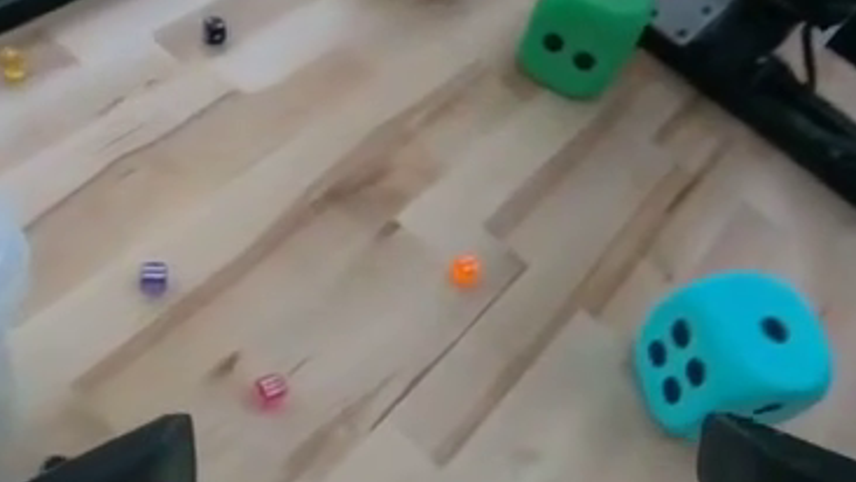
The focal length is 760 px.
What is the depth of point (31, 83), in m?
0.486
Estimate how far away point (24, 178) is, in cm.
44.9
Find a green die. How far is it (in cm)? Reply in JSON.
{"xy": [595, 8], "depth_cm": 54.8}
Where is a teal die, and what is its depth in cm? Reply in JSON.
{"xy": [730, 347], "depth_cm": 42.1}
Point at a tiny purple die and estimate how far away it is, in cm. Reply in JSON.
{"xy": [153, 270], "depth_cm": 42.8}
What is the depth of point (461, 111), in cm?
57.2
